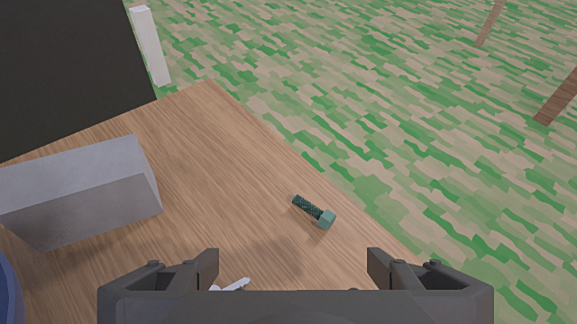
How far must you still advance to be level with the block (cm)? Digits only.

5.7

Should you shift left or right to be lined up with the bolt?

right

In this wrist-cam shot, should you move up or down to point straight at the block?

up

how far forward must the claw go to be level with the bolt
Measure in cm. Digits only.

10.5

